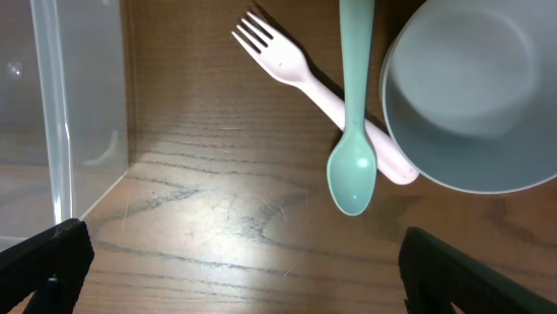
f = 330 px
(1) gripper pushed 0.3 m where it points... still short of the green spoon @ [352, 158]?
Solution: nope
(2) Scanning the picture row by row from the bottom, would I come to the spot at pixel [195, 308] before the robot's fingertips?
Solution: Yep.
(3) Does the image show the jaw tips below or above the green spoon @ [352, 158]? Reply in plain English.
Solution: The jaw tips appear below the green spoon @ [352, 158] in the image.
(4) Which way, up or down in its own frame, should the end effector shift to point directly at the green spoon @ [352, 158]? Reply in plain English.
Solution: It's down.
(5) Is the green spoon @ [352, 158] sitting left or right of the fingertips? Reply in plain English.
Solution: It's right for the green spoon @ [352, 158].
